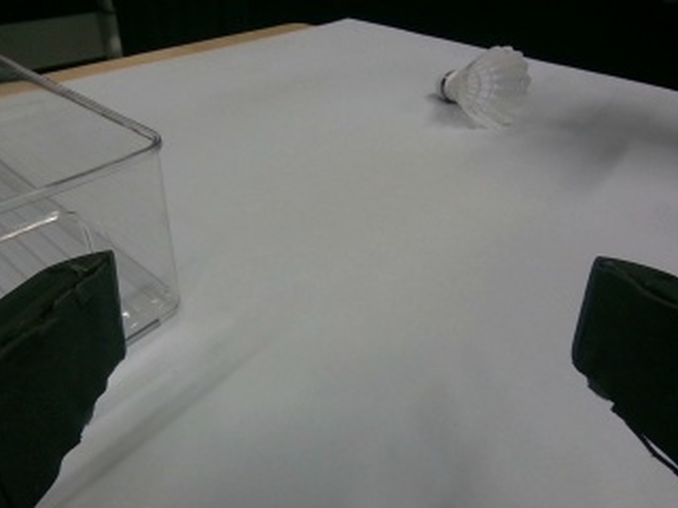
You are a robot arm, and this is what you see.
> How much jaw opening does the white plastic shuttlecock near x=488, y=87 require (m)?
It's about 0.06m across.
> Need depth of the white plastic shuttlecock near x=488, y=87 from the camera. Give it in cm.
Approximately 38cm.
